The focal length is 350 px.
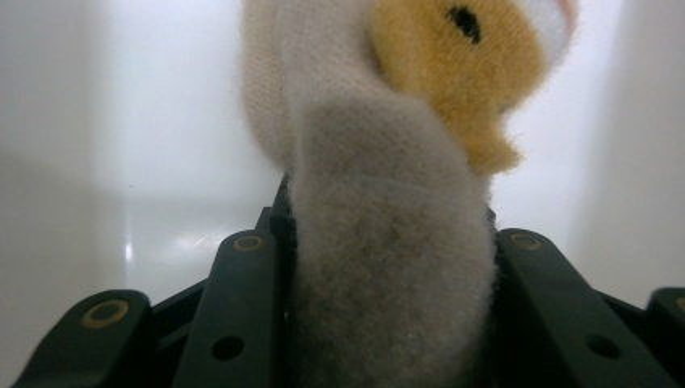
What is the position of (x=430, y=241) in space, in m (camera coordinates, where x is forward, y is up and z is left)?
(0.068, -0.009, -0.017)

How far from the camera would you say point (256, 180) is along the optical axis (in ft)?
0.422

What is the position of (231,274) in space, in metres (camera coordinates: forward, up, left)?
(0.070, -0.016, 0.022)

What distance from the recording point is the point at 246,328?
0.184 feet

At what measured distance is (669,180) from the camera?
0.500 feet

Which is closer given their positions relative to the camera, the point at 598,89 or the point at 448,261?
the point at 448,261

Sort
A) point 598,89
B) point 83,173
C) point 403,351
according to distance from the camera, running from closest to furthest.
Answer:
point 403,351
point 83,173
point 598,89

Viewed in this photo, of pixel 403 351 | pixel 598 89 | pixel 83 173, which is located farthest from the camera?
pixel 598 89

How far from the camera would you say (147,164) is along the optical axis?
122 mm

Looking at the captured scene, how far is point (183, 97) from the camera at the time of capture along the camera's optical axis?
0.120 m

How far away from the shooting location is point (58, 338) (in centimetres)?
5.5

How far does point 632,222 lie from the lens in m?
0.154

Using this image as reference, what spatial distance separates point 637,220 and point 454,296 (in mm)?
140

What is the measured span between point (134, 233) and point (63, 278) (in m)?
0.027

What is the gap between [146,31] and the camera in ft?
0.376

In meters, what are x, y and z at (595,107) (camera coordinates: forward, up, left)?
(0.146, 0.036, -0.106)

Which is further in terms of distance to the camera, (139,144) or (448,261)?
(139,144)

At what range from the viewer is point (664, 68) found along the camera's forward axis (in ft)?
0.471

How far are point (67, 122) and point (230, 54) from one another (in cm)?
5.4

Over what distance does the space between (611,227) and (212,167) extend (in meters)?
0.170

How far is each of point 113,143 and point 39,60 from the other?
0.099ft

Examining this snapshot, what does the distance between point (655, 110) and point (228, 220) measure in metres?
0.180
